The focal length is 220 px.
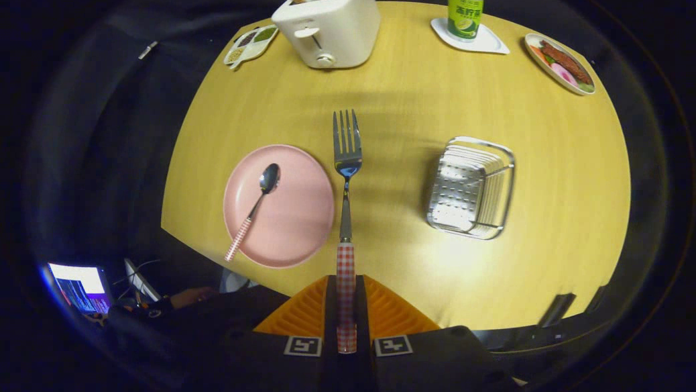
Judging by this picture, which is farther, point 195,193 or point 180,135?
point 180,135

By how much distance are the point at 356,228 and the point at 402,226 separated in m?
0.064

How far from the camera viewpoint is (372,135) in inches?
12.21

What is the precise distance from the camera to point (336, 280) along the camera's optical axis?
131mm

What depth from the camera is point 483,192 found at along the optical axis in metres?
0.246

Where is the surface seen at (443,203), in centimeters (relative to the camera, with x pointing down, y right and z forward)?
(1.2, 12.3, 26.4)

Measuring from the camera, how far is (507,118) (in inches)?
9.70

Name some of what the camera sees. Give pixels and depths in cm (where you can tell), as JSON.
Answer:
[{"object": "green-labelled bottle", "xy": [465, 7]}, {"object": "laptop", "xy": [81, 284]}, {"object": "pink plate", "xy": [296, 217], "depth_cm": 32.8}, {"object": "spoon", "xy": [257, 204], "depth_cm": 34.7}, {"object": "wire cutlery holder", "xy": [471, 188]}, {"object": "small condiment dish", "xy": [251, 45], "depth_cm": 41.3}]

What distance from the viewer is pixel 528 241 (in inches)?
8.86

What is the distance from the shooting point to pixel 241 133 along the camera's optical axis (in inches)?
15.28

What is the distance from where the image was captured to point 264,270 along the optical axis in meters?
0.344

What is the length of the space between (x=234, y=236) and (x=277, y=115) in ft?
0.866

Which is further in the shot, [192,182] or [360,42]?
[192,182]

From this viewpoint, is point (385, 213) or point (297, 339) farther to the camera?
point (385, 213)

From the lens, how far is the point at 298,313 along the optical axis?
9.2 cm

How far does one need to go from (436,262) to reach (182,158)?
624 millimetres

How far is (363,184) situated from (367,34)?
0.943ft

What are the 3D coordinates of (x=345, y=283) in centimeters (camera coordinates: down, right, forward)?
(6.3, -0.2, 12.9)
